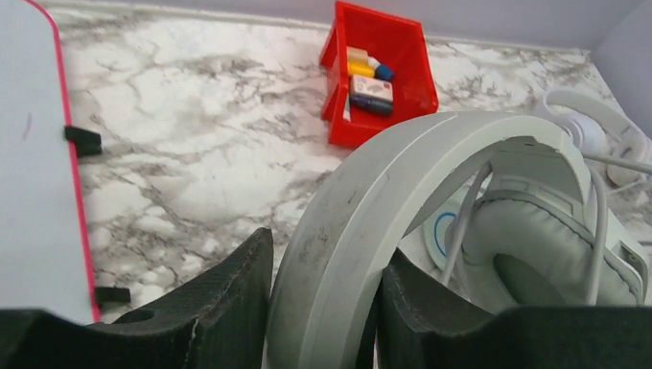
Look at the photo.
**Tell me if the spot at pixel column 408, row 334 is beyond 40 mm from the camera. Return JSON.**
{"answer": true}

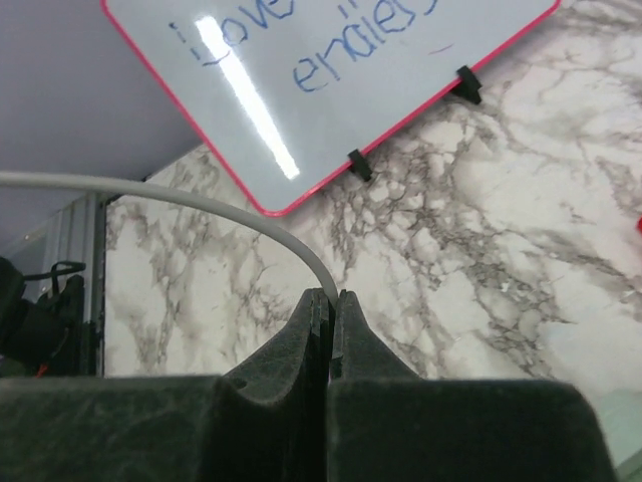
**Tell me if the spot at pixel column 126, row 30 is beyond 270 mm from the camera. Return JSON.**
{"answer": true}

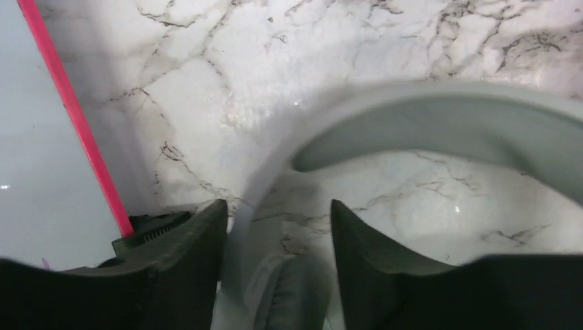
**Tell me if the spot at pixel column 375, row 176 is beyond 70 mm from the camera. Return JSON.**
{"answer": true}

